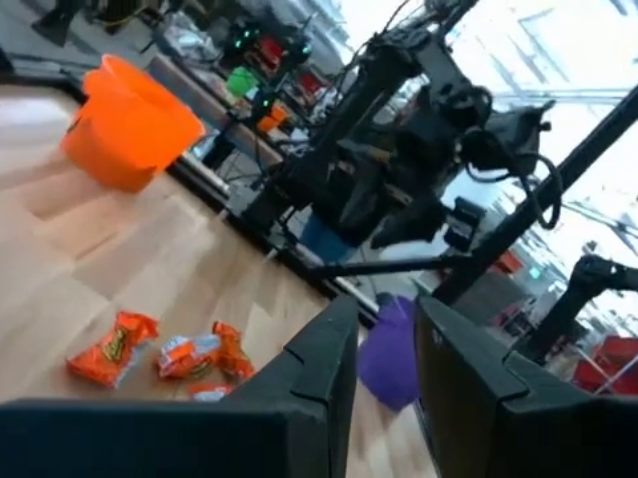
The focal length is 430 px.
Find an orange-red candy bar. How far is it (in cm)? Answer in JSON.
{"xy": [103, 364], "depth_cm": 29.5}
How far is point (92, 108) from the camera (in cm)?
50.8
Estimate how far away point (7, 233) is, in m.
0.348
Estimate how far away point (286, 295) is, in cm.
67.2
